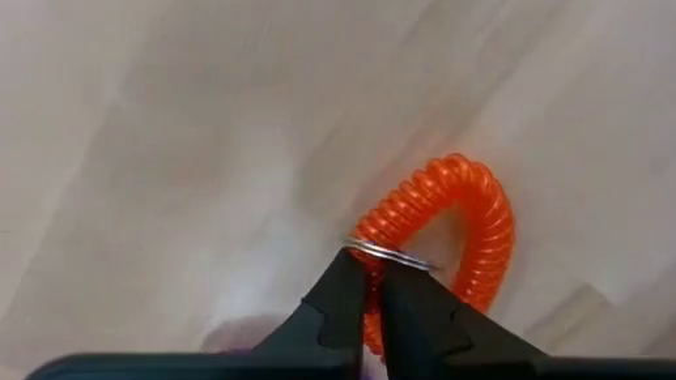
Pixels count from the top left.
<question>Q: distance between point (207, 213) and the orange spring keychain @ (471, 220)?</question>
<answer>About 2.8 inches</answer>
<question>How far apart, point to point, are point (46, 351) and point (259, 191)?</question>
<answer>About 4.0 inches</answer>
<question>Please report how much more distance separates the camera from point (46, 351) than from point (158, 193).</question>
<answer>About 1.0 inches</answer>
<question>Calculate the distance from point (255, 333) to point (158, 193).</question>
<answer>About 2.1 inches</answer>
<question>does point (259, 191) sit further than 6 inches away from the lens
(Y/N)</question>
<answer>N</answer>
<question>camera to point (255, 333) distance pls</question>
<answer>About 5.2 inches</answer>
<question>How long would a straight line from point (364, 149) to point (7, 216) be?</question>
<answer>About 4.3 inches</answer>
